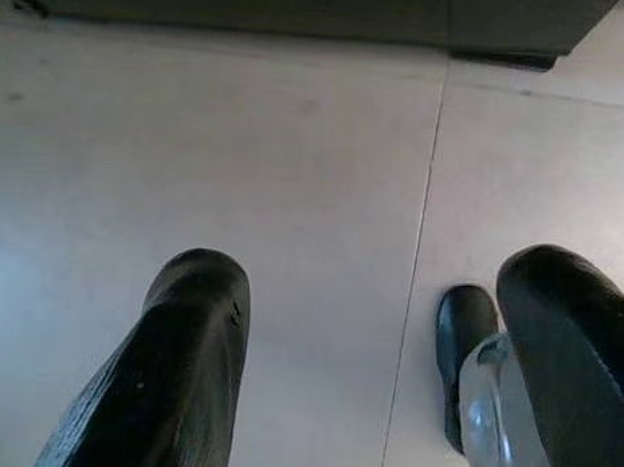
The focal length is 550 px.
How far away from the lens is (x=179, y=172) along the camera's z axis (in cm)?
65.7

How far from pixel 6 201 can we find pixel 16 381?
0.735ft

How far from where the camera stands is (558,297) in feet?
0.266

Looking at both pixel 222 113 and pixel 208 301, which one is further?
pixel 222 113

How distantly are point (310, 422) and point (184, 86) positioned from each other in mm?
421

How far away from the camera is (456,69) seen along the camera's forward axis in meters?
0.608

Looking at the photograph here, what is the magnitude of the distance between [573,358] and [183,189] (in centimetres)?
61.6

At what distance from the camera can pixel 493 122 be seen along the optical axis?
23.69 inches

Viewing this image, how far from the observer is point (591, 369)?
0.224ft

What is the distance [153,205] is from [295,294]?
202 mm

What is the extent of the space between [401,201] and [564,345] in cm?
54.7

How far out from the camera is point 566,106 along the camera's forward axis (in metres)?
0.591

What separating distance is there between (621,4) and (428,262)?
1.175 feet

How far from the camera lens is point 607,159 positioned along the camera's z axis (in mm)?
585

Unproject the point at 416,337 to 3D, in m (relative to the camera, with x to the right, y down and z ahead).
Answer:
(0.120, 0.120, 0.616)

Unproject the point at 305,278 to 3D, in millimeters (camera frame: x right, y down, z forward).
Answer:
(-7, 53, 633)

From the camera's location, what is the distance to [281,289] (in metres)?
0.636

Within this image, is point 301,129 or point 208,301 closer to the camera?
point 208,301

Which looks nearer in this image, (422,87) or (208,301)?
(208,301)

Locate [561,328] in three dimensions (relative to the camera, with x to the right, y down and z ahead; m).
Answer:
(0.037, 0.014, 0.077)

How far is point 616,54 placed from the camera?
585mm
